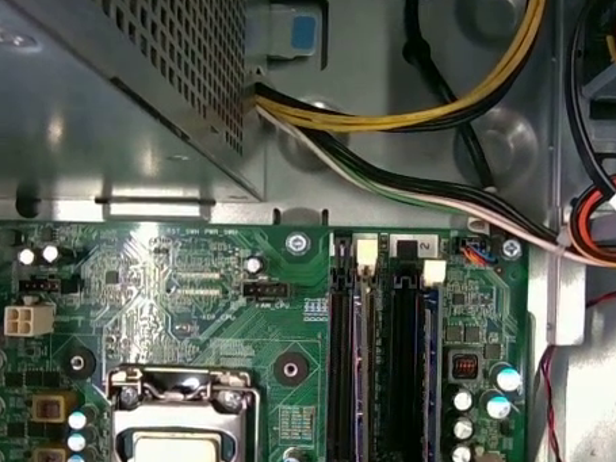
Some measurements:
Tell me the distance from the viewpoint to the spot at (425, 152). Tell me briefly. The depth of the spot at (425, 152) is 19.3 cm.
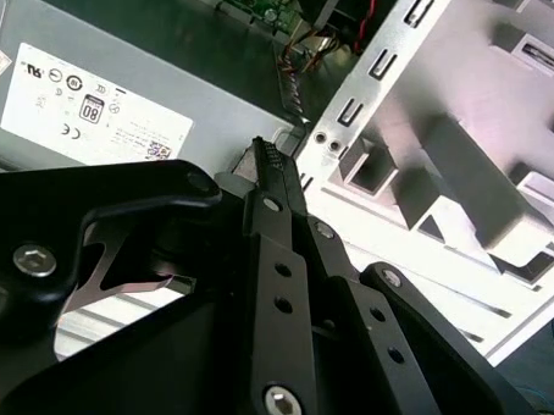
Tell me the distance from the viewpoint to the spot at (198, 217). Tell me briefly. The depth of the spot at (198, 217) is 11.6 cm.
